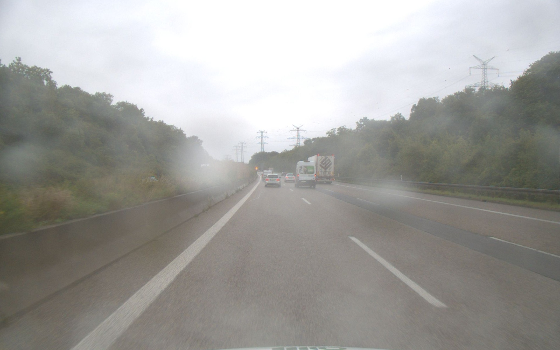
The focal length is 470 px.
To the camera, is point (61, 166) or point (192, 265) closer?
point (192, 265)

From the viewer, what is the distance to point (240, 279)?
6.77m

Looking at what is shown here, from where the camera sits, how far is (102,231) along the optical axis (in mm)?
7647

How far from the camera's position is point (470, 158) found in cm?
3983

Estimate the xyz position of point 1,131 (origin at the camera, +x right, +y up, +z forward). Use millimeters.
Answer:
(-40805, 5614, 67819)

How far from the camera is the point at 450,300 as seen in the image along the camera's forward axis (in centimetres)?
571

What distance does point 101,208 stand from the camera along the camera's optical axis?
26.8ft

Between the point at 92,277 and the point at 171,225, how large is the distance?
5.71m

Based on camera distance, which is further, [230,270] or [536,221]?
[536,221]

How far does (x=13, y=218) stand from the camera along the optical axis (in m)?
5.32

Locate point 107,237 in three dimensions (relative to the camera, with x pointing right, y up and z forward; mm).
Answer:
(-2961, -1036, 7864)

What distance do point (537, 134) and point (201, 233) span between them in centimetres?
3177

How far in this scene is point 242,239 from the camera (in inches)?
435

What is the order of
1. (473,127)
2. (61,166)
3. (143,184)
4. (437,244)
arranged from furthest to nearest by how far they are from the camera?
(61,166), (473,127), (143,184), (437,244)

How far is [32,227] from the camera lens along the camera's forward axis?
5.55 meters

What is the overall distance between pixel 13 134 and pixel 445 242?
73.5 meters

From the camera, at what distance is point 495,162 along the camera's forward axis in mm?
39005

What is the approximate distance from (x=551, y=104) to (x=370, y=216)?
70.5 m

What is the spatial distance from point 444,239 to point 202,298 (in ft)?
23.4

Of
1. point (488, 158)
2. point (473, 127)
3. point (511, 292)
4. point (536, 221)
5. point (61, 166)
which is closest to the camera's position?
point (511, 292)

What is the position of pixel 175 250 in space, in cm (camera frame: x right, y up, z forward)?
(-217, -148, 937)

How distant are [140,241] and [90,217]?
2.22 meters

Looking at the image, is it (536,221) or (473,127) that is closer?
(536,221)
